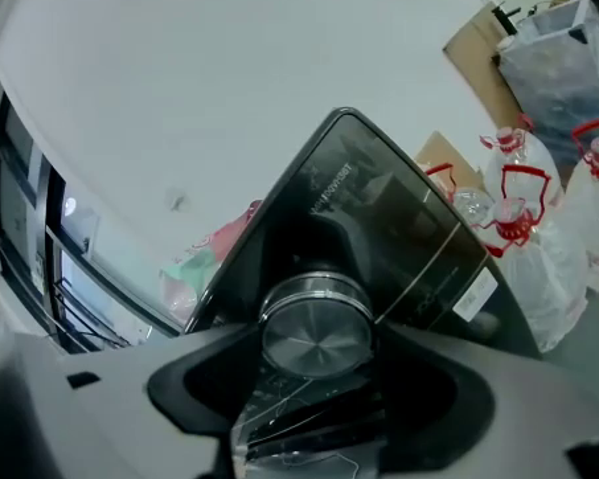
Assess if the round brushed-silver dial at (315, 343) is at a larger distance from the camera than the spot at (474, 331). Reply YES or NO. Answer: NO
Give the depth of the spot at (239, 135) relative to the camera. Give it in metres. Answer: 0.731 m
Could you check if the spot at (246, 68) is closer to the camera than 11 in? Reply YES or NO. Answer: NO
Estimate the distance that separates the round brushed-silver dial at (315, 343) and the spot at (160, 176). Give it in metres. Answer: 1.014 m
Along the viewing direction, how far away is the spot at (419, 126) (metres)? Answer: 0.688 m
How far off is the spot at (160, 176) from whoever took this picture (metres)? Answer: 0.799 m
